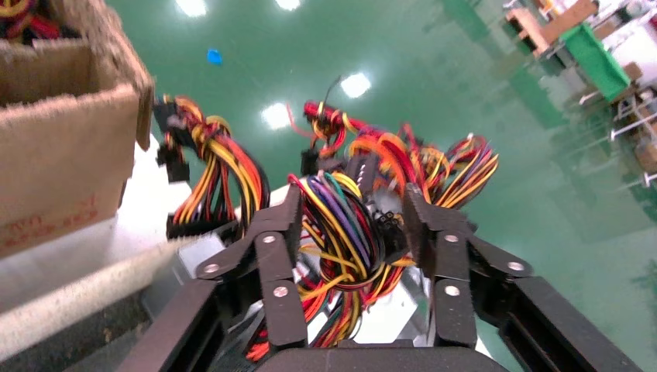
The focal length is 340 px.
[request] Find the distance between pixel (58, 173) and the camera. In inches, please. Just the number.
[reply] 10.6
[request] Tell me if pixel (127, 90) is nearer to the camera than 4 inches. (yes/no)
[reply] no
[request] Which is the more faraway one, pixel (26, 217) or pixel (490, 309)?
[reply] pixel (26, 217)
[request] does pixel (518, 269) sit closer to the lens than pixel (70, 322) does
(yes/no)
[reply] yes
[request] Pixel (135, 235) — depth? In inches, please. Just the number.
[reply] 17.1
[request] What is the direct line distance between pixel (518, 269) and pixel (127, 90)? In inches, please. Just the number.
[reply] 10.9
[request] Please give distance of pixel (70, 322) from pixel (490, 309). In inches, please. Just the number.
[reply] 10.3
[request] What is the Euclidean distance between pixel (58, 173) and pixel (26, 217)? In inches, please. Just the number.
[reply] 2.7
